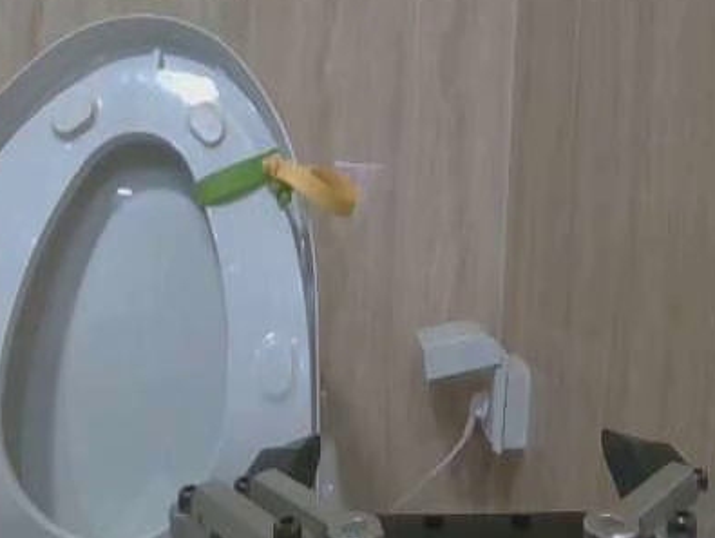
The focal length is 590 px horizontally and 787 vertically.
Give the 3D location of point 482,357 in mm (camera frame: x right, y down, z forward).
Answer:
(182, 95, 828)

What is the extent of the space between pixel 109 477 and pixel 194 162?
25.8 centimetres

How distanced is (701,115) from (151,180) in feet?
1.80

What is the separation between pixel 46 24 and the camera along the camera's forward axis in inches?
35.34

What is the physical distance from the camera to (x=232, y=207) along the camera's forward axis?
2.061 ft

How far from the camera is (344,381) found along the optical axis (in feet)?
3.10

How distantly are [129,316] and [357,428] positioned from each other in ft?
1.33

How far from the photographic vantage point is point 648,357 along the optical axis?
1.681 feet

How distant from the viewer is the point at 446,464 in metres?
0.94

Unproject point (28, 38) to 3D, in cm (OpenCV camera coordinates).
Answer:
(-46.2, -24.5, 89.6)

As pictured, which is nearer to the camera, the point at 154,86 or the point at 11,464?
the point at 11,464

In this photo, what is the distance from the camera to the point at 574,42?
0.70 m

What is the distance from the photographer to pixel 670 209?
1.594 feet

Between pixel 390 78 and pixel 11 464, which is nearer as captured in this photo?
pixel 11 464

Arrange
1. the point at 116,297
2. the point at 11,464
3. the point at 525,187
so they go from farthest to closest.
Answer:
the point at 525,187 → the point at 116,297 → the point at 11,464

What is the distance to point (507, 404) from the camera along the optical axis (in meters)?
0.83

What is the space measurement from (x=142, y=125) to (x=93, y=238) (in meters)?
0.10

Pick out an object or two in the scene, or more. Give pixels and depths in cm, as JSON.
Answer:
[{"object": "lid", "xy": [113, 352], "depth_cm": 65.2}]
